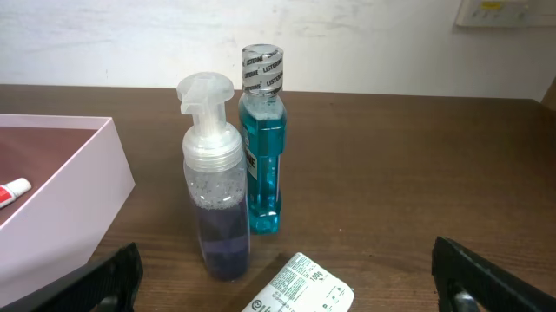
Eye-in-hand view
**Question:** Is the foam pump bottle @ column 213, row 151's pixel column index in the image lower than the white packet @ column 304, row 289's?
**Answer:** yes

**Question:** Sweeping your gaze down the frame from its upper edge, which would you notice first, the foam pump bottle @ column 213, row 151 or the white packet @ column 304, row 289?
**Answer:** the foam pump bottle

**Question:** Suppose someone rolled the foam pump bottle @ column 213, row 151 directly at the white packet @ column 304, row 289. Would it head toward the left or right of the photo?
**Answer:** right

